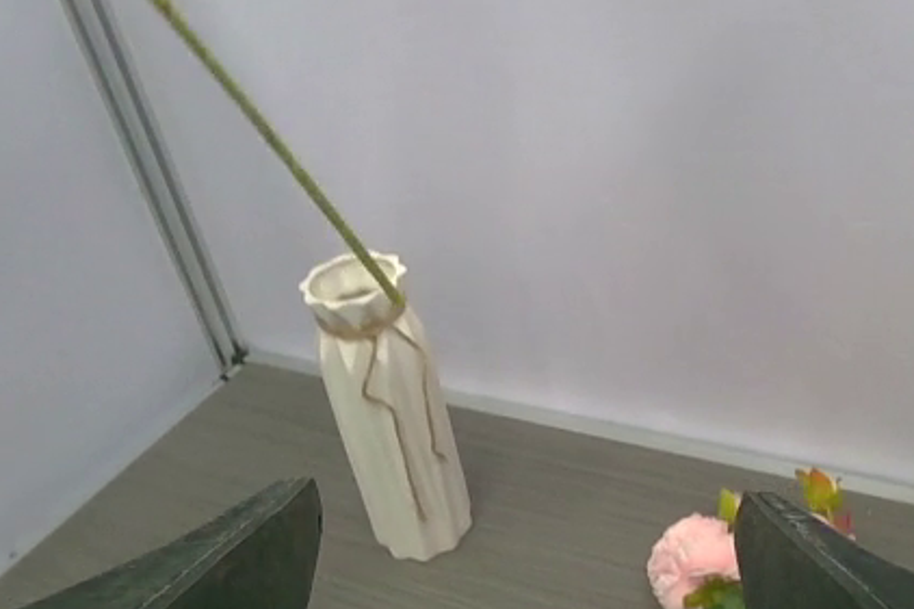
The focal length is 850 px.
If the pink rose seen at (x=691, y=560) were nudged slightly leftward in the image, would it get farther sideways from the vase seen at (x=388, y=412)? -> no
Could a small rightward step, from the camera's view, help line the gripper up with the vase seen at (x=388, y=412)? -> no
Suppose the image is rotated 180 degrees. Which of the pink rose seen at (x=691, y=560) or the vase seen at (x=388, y=412) would end up nearer the bottom edge? -> the vase
